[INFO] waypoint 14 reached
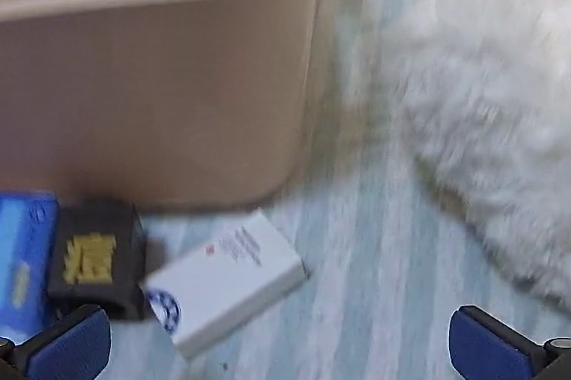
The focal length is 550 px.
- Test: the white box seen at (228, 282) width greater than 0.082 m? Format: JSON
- {"value": false}
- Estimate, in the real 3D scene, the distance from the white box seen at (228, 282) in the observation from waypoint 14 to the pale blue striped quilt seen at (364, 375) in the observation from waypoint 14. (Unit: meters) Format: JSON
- {"value_m": 0.06}
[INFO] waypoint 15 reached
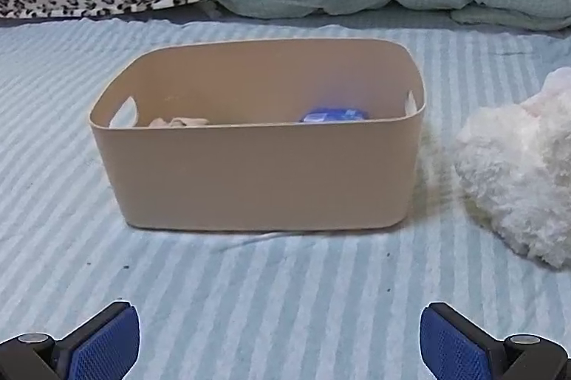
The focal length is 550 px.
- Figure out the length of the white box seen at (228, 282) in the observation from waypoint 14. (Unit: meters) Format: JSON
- {"value_m": 0.05}
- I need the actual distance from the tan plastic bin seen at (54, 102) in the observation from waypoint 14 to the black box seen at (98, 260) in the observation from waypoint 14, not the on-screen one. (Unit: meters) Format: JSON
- {"value_m": 0.06}
